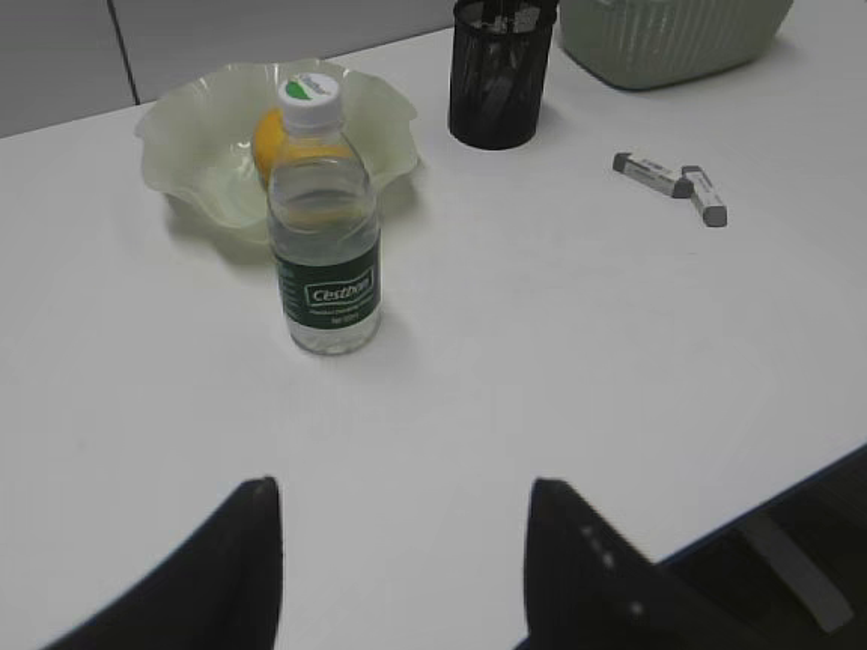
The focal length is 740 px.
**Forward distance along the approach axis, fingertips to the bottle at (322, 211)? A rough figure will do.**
29 centimeters

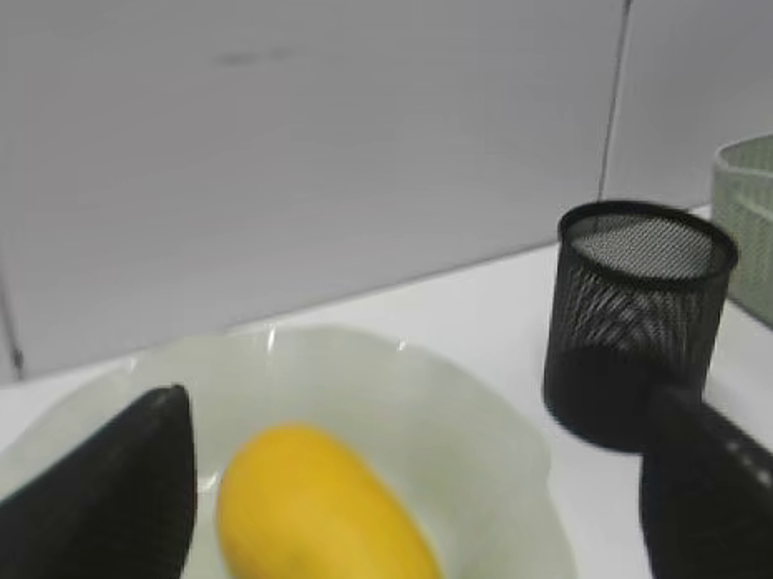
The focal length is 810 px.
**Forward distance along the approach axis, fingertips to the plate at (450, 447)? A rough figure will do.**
19 centimeters

